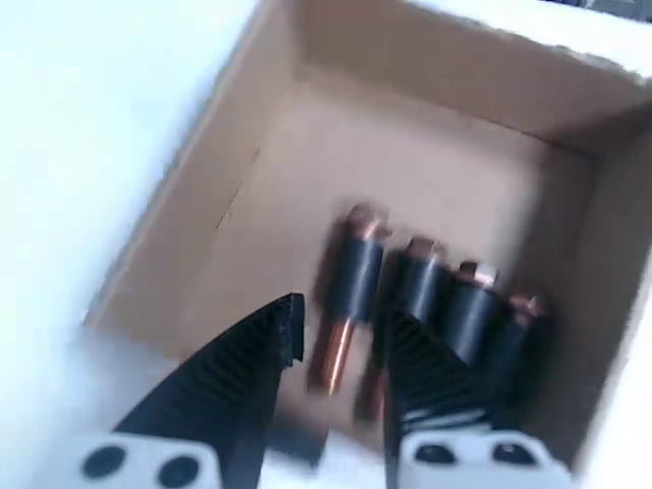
1. Can you measure the surface at 275,228 to the brown cardboard box near 427,61?
0.096 metres.
2. The surface at 275,228 — depth?
0.198 metres.
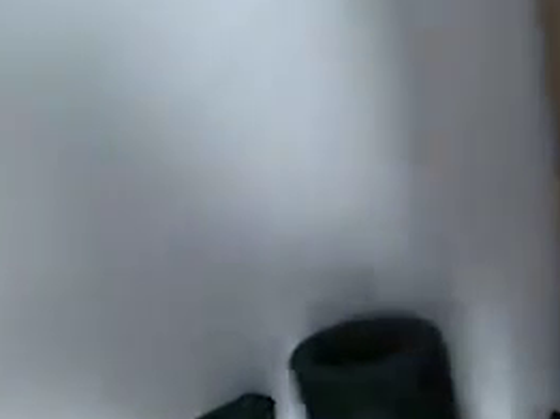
3. Can you measure the surface at 20,343 to the surface at 543,150?
0.071 metres.
4. The surface at 349,326 — depth?
0.126 metres.
